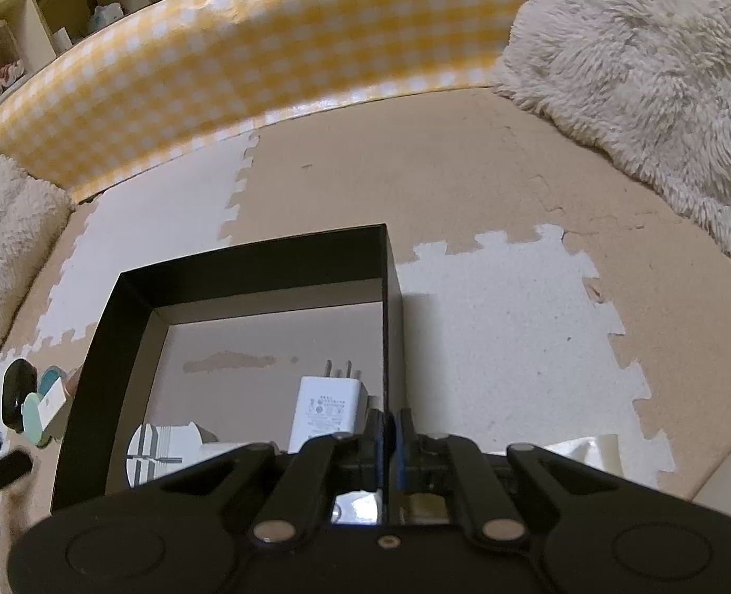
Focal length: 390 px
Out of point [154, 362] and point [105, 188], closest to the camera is point [154, 362].
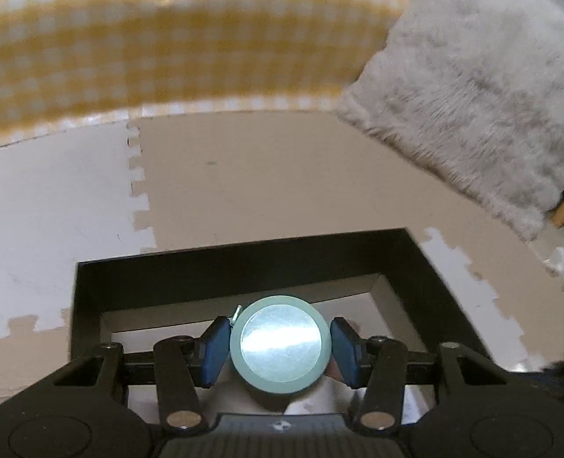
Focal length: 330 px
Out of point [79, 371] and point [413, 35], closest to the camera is point [79, 371].
